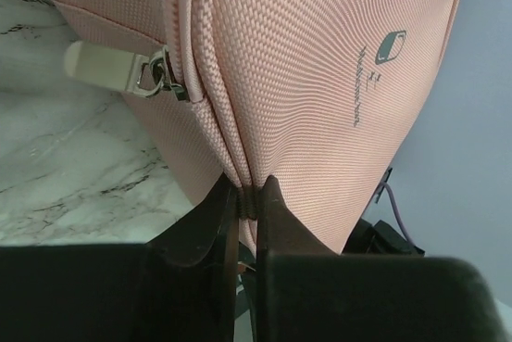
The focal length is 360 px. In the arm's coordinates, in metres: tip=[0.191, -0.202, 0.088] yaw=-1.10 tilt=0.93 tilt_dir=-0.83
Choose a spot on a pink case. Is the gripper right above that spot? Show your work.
Pink case: at (304, 24)
Where the gripper would land: (131, 120)
Offset right in the picture ≈ 0.021 m
Offset up in the picture ≈ 0.063 m
Picture right, in the arm's axes = (cos(yaw), sin(yaw)) = (cos(-1.10), sin(-1.10)) = (0.454, -0.891)
Picture up, in the arm's axes = (-sin(yaw), cos(yaw)) = (0.891, 0.454)
Move = offset right × picture right + offset up × picture up = 0.021 × (0.454, -0.891) + 0.063 × (0.891, 0.454) = (0.066, 0.010) m
Target = tip + move = (0.191, -0.202) + (0.066, 0.010) = (0.257, -0.192) m
Distance to move = √(0.066² + 0.010²) = 0.067 m
Lined up (within 0.02 m)? 0.067 ≥ 0.02, so no
